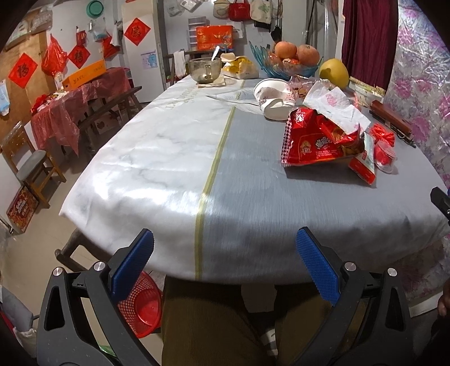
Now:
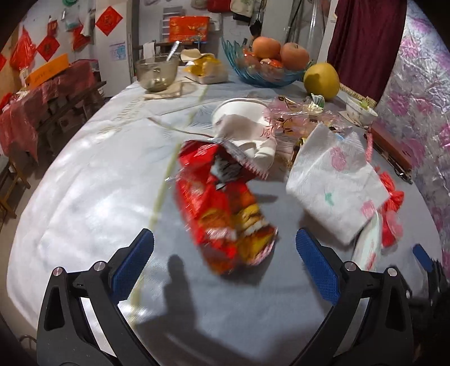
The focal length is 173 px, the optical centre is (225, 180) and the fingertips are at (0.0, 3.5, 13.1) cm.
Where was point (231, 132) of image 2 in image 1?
[267, 97]
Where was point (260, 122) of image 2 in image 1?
[284, 91]
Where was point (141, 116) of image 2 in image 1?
[200, 95]
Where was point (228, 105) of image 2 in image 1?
[264, 82]
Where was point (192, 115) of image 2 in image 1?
[238, 94]
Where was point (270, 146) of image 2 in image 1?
[292, 102]
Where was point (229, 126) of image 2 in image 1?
[266, 93]
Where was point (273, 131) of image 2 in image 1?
[293, 96]
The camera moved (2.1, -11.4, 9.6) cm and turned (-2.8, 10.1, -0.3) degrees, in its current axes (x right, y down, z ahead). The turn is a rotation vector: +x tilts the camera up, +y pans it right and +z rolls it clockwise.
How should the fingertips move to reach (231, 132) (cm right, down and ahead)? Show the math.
In image 1: (267, 97)
Lens distortion: too large to triangulate
Depth by eye: about 19.0 cm
Right of the camera = (x - centre x) * depth / focal length = (231 - 225) * 19.0 / 173 = 0.7 cm
Down from the camera = (y - centre y) * depth / focal length = (132 - 180) * 19.0 / 173 = -5.3 cm
Offset = (right, down, depth) - fingertips = (0.7, -5.3, 19.0) - (0.0, 3.5, 13.1) = (0.7, -8.8, 5.9) cm
Would closing now pinch that exact spot? no
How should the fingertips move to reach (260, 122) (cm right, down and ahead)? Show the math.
In image 1: (284, 91)
Lens distortion: too large to triangulate
Depth by eye: about 19.7 cm
Right of the camera: about 4.2 cm
Down from the camera: about -7.0 cm
Offset = (right, down, depth) - fingertips = (4.2, -7.0, 19.7) - (0.0, 3.5, 13.1) = (4.2, -10.5, 6.6) cm
Would closing now pinch that exact spot? no
